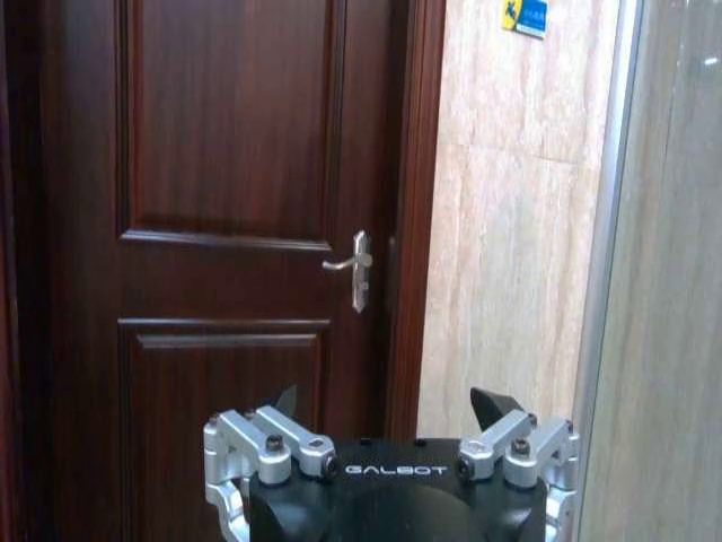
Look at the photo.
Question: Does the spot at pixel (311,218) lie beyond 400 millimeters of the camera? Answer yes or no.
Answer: yes

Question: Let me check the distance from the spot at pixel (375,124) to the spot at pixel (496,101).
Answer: Looks like 285 millimeters.

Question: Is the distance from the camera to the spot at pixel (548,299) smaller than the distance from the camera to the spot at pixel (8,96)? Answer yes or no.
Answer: no

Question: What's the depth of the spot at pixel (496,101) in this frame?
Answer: Roughly 845 millimeters.

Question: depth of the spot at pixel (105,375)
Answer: 748 millimeters, roughly.

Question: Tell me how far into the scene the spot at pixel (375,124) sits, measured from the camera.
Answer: Maybe 861 millimeters.

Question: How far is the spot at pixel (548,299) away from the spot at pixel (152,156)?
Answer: I'd say 952 millimeters.

